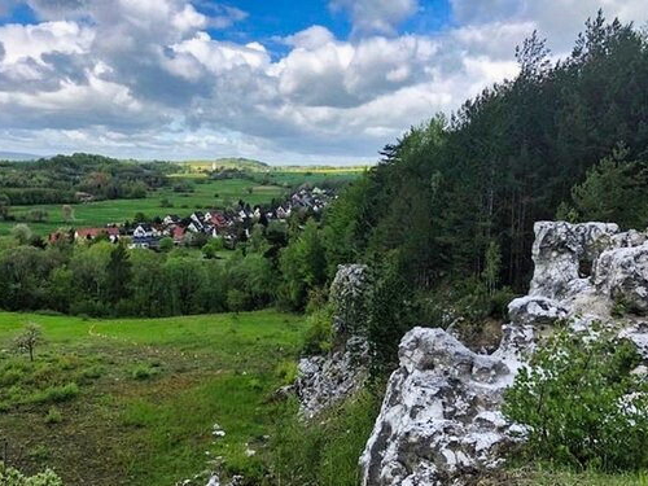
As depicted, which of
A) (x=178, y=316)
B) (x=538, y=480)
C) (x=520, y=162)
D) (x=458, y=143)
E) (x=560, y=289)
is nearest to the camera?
(x=538, y=480)

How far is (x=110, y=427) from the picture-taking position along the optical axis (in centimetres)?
3451

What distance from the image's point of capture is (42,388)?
40.6 meters

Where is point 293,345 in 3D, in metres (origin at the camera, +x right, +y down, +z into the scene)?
(-2.98, 9.96, 54.61)

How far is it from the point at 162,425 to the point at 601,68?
4098cm

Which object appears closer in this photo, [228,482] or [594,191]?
[228,482]

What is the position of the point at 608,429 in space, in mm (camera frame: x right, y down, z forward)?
(4456, 2929, 9025)

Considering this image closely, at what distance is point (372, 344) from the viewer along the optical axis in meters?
31.0

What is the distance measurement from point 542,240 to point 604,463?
64.3 feet

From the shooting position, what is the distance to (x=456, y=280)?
4251 centimetres

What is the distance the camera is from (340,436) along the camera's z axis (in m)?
26.2

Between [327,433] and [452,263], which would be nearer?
[327,433]

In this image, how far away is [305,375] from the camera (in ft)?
131

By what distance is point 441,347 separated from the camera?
15665 millimetres

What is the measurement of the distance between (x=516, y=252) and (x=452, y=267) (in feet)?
15.7

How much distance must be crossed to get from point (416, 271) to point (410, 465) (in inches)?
1425

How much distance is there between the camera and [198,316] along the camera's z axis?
73.0 meters

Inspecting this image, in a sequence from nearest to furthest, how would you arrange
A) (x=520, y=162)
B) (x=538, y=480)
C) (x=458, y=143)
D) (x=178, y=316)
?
(x=538, y=480), (x=520, y=162), (x=458, y=143), (x=178, y=316)

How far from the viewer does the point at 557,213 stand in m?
36.4

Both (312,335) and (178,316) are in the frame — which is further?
(178,316)

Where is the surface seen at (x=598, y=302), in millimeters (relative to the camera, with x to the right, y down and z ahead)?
(9401, 2049, 19746)

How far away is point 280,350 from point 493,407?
4087cm

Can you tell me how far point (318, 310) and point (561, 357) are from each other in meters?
43.4
